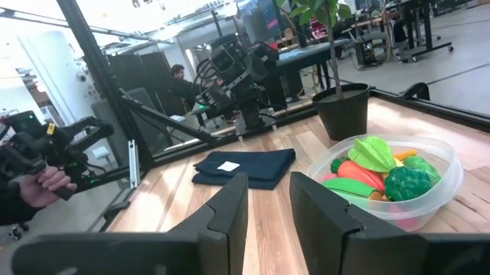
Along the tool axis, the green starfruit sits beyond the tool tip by 8.4 in.
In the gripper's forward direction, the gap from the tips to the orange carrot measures 8.3 in.
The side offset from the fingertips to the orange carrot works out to 5.7 in right.
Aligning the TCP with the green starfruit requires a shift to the right.
